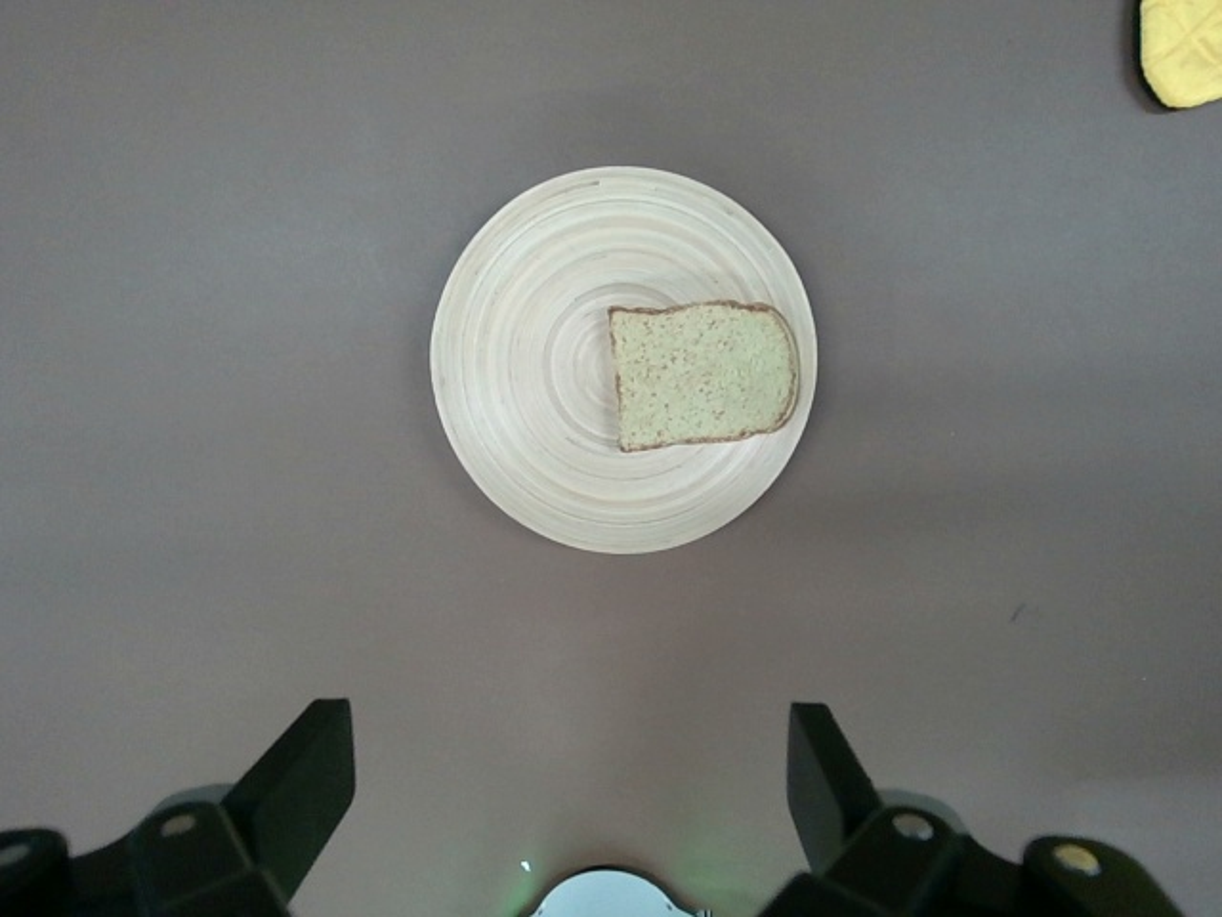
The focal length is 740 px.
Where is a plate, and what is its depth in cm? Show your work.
Pixel: (596, 239)
Edge pixels: (432, 361), (816, 361)
Apparent size = 816 - 432 = 384 px
True size ≈ 29.9 cm
Depth = focal length * true size / apparent size = 740 * 29.9 / 384 = 57.6 cm
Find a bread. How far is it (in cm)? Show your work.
Pixel: (707, 371)
Edge pixels: (616, 380), (796, 366)
Apparent size = sqrt((796 - 616)^2 + (380 - 366)^2) = 181 px
True size ≈ 14.2 cm
Depth = focal length * true size / apparent size = 740 * 14.2 / 181 = 58.1 cm
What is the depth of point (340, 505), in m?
0.647
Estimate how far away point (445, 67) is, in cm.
57.3
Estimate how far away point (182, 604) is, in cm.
66.6
